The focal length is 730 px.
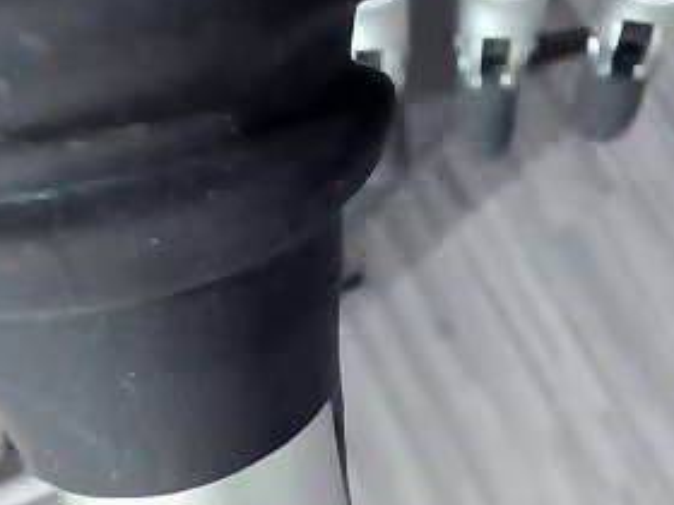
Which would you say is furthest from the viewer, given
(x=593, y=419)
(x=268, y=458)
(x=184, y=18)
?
(x=593, y=419)

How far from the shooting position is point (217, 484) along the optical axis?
71 millimetres

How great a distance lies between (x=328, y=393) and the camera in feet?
0.258

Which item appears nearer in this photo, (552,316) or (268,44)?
(268,44)

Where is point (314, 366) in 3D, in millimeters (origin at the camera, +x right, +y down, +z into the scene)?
(-2, 11, 74)

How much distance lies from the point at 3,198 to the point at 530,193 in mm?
909

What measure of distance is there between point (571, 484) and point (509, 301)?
0.911ft

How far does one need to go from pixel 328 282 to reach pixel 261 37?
0.028 metres

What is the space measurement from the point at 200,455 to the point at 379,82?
0.039 metres

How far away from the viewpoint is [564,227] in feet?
2.919

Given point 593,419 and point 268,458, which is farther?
point 593,419

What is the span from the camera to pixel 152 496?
71 mm

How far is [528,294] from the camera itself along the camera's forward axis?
38.40 inches

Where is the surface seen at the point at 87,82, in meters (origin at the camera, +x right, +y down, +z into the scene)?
(-0.016, -0.011, 0.050)

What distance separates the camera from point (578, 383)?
94.5 cm

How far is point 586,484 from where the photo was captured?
0.990 m

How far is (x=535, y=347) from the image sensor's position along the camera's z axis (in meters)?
0.992

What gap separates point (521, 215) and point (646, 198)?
19.1cm

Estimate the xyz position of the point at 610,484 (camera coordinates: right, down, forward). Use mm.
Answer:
(369, 315, 954)

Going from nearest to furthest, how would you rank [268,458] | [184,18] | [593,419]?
[184,18] < [268,458] < [593,419]

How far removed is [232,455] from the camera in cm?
7.1

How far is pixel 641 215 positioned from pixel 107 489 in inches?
32.06
